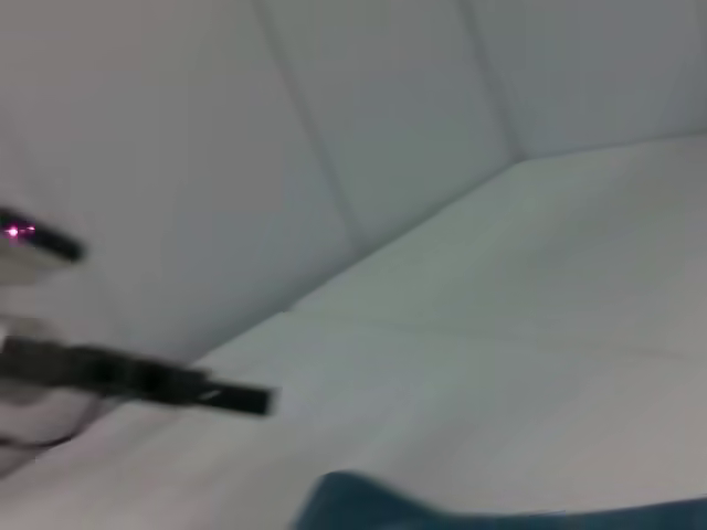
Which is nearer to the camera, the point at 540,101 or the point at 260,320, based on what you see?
the point at 260,320

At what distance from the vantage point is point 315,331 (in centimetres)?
83.8

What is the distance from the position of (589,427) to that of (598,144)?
0.816 metres

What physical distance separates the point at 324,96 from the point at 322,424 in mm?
621

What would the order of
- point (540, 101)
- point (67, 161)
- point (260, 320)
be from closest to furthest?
point (67, 161) → point (260, 320) → point (540, 101)

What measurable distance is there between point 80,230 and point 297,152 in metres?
0.338

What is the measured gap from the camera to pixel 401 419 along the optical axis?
0.557 metres

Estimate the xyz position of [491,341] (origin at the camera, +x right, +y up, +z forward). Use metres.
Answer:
(0.123, -0.069, 0.630)

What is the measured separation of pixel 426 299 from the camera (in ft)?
2.605

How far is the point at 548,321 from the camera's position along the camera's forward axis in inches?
24.56

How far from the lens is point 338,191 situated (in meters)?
1.083

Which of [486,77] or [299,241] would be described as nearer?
[299,241]

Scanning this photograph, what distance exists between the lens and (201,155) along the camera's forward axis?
3.165 ft

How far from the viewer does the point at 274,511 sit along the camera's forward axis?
50.1 cm

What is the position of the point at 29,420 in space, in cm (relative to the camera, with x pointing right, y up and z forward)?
(-41.6, -19.2, 85.0)

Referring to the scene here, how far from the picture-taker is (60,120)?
86.9 centimetres

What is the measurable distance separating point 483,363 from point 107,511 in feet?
1.187
